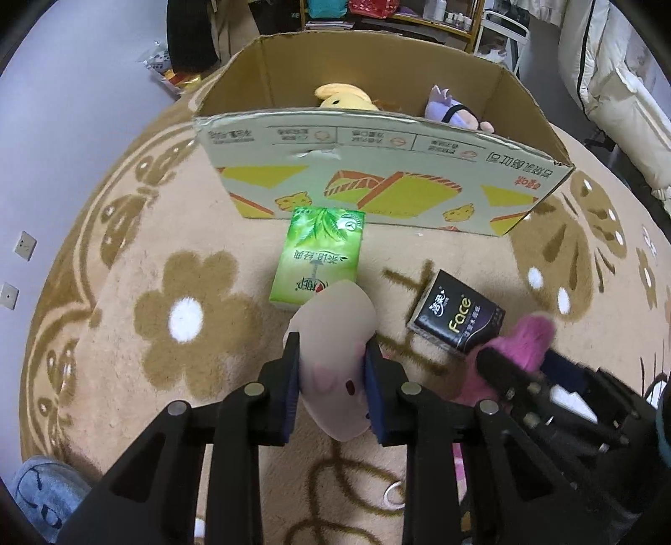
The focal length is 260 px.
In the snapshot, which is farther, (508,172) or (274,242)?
(274,242)

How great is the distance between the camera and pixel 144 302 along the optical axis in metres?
0.18

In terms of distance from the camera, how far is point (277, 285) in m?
0.16

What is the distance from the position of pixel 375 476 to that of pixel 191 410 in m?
0.15

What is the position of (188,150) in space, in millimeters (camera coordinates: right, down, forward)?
(-170, -147, 249)

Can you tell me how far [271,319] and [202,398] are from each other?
3.22 inches

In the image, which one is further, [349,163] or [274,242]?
[274,242]

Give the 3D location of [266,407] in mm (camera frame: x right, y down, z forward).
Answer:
(-21, 42, 71)

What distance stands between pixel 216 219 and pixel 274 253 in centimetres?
6.9

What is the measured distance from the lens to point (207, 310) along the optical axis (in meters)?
0.18

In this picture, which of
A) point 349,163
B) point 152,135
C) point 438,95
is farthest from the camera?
point 152,135

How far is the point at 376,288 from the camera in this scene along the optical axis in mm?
194

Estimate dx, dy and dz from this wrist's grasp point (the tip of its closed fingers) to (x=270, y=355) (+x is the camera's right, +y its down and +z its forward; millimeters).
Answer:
(-43, 23, 43)

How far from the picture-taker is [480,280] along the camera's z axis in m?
0.20

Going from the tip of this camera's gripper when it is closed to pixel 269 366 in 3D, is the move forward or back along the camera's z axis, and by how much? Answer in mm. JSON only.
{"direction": "back", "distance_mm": 40}

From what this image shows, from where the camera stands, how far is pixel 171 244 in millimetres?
205

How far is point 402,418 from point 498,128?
0.27 metres

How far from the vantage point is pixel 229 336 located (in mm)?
177

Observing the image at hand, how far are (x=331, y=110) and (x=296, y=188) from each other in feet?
0.23

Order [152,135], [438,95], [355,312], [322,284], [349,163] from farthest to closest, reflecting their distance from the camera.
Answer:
[152,135]
[438,95]
[322,284]
[349,163]
[355,312]

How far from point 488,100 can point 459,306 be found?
22.5cm

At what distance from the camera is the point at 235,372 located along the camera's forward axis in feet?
0.55

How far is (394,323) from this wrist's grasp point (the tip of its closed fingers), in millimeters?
71

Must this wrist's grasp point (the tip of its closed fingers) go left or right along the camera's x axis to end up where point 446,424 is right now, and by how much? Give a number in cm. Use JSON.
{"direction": "right", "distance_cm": 3.2}

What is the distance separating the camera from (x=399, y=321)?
0.18m

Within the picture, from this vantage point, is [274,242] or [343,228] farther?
[274,242]

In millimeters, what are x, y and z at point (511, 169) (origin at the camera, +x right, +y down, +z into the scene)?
(112, -65, 123)
